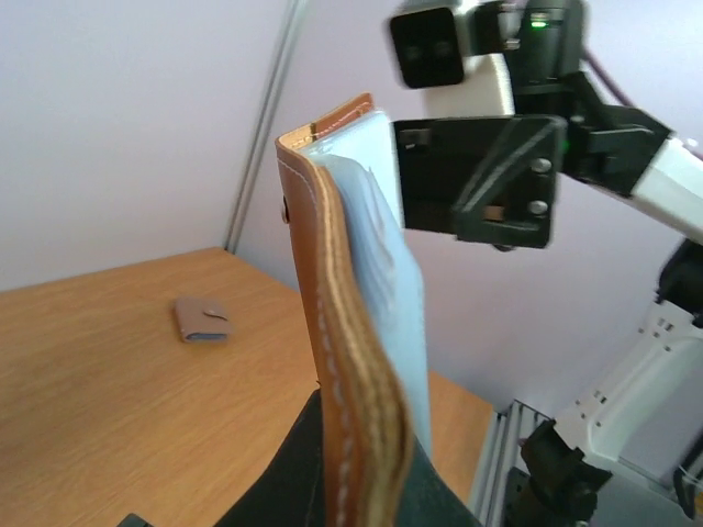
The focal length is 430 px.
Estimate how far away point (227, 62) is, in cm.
81.4
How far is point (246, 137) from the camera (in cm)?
95.2
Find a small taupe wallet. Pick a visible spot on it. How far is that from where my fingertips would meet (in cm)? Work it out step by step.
Where the fingertips would meet: at (351, 412), depth: about 9.5 cm
Small taupe wallet: at (203, 321), depth: about 70.3 cm
Ahead = object depth - fingertip depth = 70.3 - 9.5 = 60.8 cm
Right of the fingertips: about -23.7 cm
Down from the fingertips: about 6.6 cm
Distance = sqrt(ahead^2 + right^2 + down^2) = sqrt(60.8^2 + (-23.7)^2 + 6.6^2) = 65.6 cm
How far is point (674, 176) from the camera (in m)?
0.334
